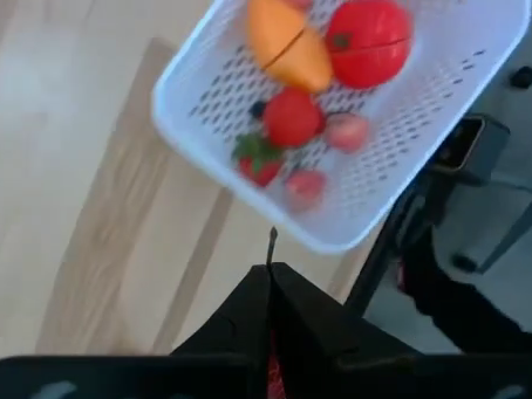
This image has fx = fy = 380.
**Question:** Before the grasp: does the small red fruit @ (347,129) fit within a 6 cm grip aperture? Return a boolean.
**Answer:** true

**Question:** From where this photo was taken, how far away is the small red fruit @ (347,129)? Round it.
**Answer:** 28 cm

